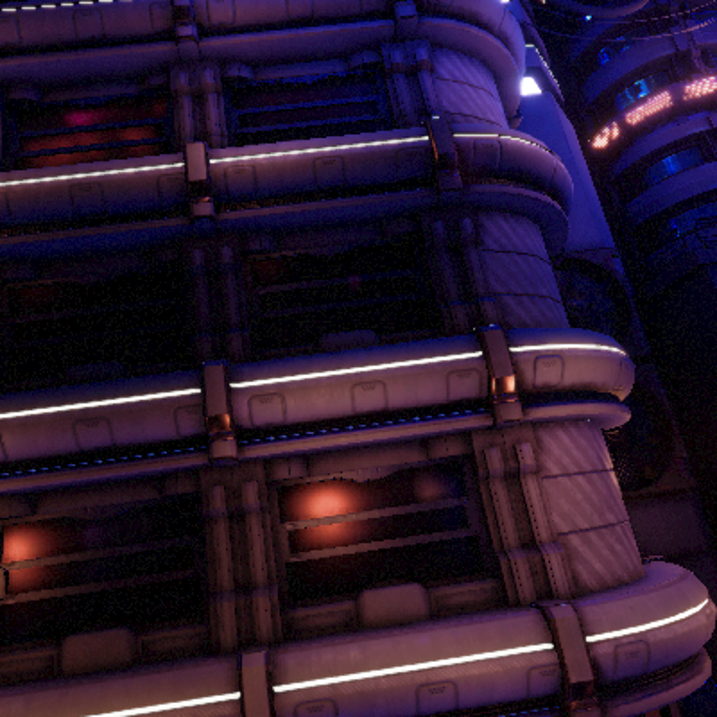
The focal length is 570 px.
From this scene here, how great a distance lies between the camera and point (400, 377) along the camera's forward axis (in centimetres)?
1022

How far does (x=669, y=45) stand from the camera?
29.4 m

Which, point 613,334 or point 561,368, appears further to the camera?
point 613,334

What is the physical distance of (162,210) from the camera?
11210 mm

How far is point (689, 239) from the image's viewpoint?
27.6 metres

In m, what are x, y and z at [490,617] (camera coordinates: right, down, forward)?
(2.03, 4.08, 9.52)

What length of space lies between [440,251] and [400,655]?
742 centimetres

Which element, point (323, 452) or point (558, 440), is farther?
point (558, 440)

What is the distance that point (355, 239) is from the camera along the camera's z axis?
40.1ft

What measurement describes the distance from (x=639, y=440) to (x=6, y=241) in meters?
18.6

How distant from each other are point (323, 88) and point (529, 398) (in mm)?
8642

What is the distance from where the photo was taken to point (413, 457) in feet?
36.1

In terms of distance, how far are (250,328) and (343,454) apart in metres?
3.11

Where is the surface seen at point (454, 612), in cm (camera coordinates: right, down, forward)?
(158, 431, 1020)

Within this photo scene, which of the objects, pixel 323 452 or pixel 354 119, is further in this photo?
pixel 354 119

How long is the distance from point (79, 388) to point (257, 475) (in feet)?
11.5

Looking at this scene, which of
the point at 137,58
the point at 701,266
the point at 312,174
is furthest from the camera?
the point at 701,266

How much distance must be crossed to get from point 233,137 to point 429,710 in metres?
11.7

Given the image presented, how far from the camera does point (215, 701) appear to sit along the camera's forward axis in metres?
8.53

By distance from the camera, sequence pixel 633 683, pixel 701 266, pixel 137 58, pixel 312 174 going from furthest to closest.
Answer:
pixel 701 266, pixel 137 58, pixel 312 174, pixel 633 683

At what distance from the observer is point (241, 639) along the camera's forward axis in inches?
374

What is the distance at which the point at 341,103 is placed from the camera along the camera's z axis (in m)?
13.3

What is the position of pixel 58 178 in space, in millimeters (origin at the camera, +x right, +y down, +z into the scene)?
(-6006, -3601, 10784)
